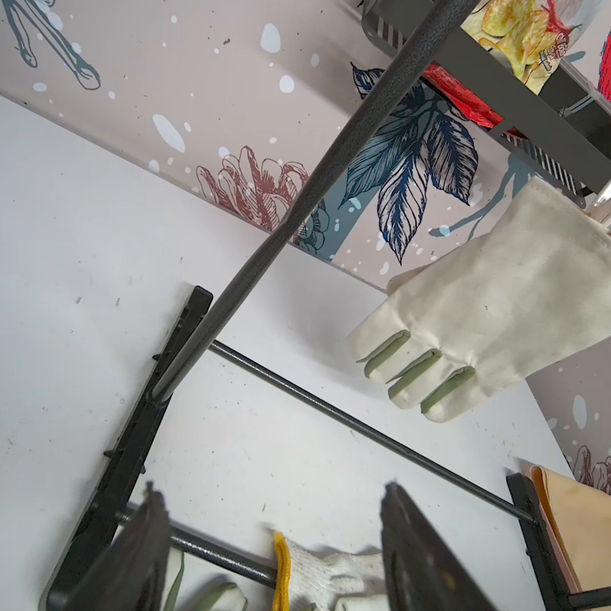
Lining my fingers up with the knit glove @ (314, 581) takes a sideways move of 3.7 centimetres right.
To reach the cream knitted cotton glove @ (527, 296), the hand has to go right.
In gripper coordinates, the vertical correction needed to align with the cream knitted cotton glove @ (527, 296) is 6.3 centimetres down.
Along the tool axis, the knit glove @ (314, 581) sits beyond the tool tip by 12.7 centimetres.
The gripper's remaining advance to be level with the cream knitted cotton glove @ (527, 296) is 21.8 centimetres.
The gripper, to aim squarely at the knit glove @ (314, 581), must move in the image down.
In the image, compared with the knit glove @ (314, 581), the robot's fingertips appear higher.
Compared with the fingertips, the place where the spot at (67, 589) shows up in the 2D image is lower.
